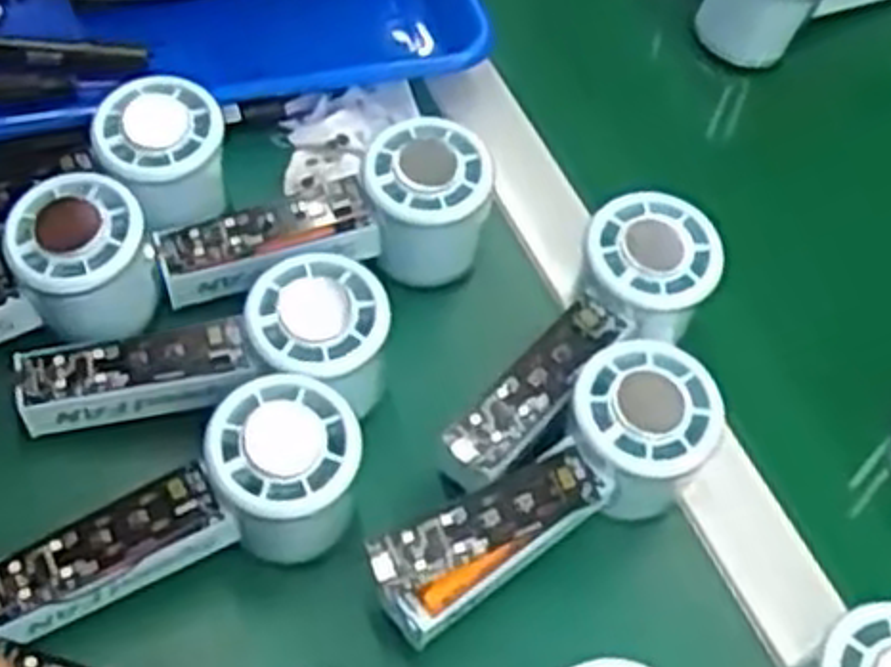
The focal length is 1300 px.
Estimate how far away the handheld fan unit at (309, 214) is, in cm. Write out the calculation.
Edges: (160, 237), (490, 207)
Physical span ≈ 14.5 cm
Apparent span = √((490 - 160)² + (237 - 207)²) = 331 px
Distance from the camera = focal length × physical span / apparent span = 1300 × 14.5 / 331 = 56.9 cm
